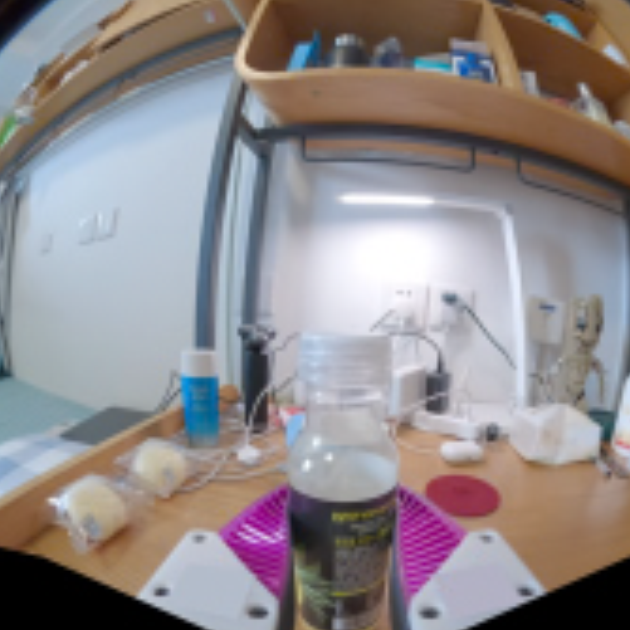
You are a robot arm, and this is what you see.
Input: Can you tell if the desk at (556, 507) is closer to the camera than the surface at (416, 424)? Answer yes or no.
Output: yes
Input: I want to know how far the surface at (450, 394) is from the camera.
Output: roughly 58.3 cm
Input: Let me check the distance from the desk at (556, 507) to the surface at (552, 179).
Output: roughly 59.8 cm
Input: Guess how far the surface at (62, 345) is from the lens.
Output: roughly 81.4 cm
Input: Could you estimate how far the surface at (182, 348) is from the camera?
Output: roughly 71.3 cm
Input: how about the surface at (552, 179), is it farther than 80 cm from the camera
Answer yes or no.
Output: no
